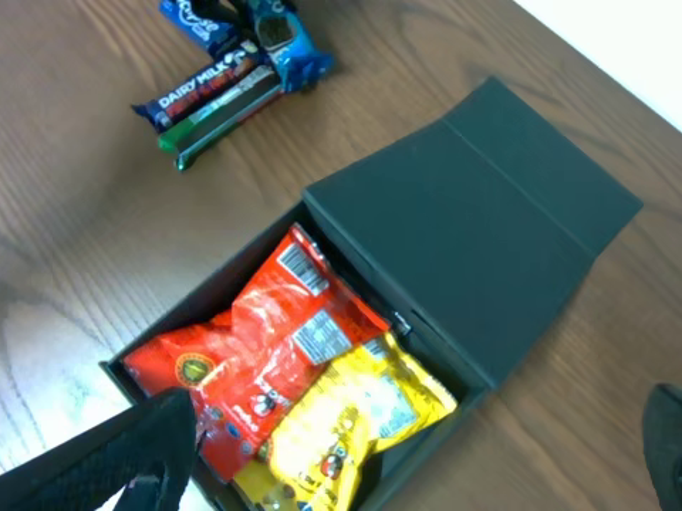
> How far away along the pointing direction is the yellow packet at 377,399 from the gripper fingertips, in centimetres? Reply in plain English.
Along the gripper's pointing direction, the yellow packet at 377,399 lies ahead of the fingertips by 19.4 cm.
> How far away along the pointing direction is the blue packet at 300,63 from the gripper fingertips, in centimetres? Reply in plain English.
Along the gripper's pointing direction, the blue packet at 300,63 lies ahead of the fingertips by 39.2 cm.
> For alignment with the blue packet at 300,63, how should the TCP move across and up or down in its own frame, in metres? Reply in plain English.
Aligning the claw with the blue packet at 300,63 in gripper coordinates takes 0.107 m left and 0.055 m up.
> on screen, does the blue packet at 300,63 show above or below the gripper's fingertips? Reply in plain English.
In the image, the blue packet at 300,63 is above the gripper's fingertips.
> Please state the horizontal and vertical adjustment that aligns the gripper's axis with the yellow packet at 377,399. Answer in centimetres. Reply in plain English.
To line the gripper up with the yellow packet at 377,399 in its own frame, it should move 2.7 cm left and 17.0 cm down.
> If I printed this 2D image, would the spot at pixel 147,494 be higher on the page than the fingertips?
No.
